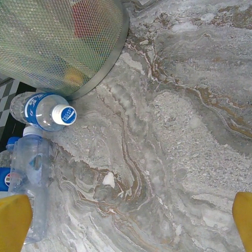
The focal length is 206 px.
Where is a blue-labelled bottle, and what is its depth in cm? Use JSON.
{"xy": [45, 110], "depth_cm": 30.8}
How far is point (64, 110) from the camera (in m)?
0.301
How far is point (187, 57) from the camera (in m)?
0.247
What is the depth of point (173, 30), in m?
0.276
